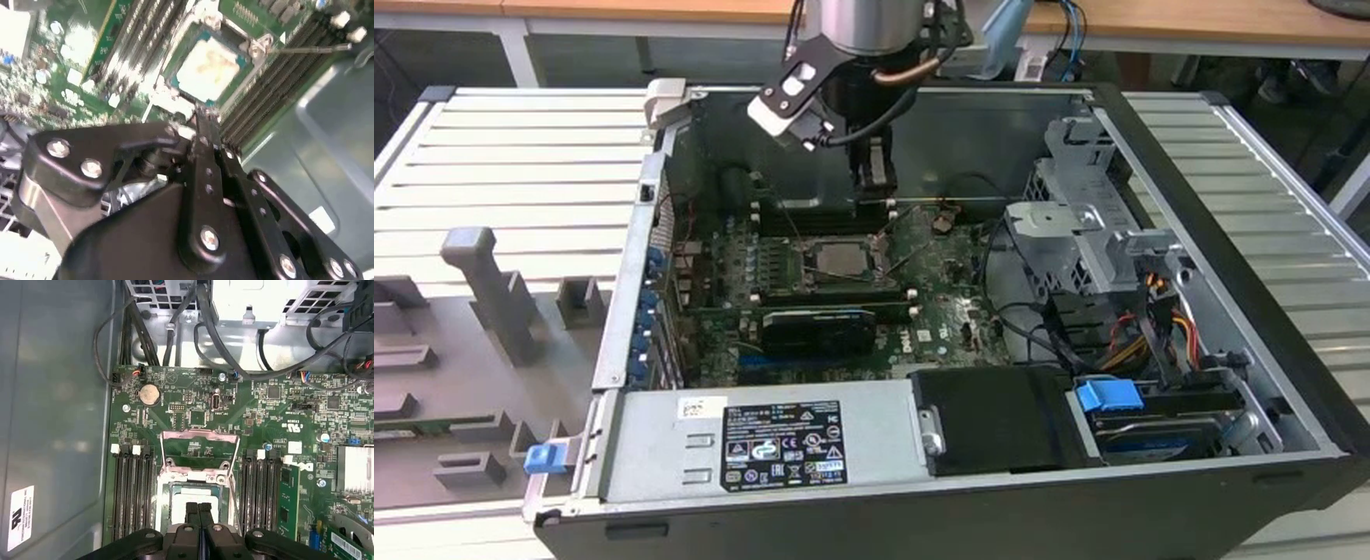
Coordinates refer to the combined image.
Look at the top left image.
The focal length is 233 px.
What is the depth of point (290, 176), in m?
0.192
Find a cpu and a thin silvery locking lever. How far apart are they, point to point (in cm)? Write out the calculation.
Cpu: at (207, 65), depth: about 19.3 cm
Thin silvery locking lever: at (303, 50), depth: about 19.4 cm
Difference across the image: about 8.3 cm
Depth difference = 19.4 - 19.3 = 0.1 cm
Total distance = sqrt(difference across the image^2 + depth difference^2) = sqrt(8.3^2 + 0.1^2) = 8.3 cm
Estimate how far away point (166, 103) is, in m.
0.215
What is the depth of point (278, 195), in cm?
10.6
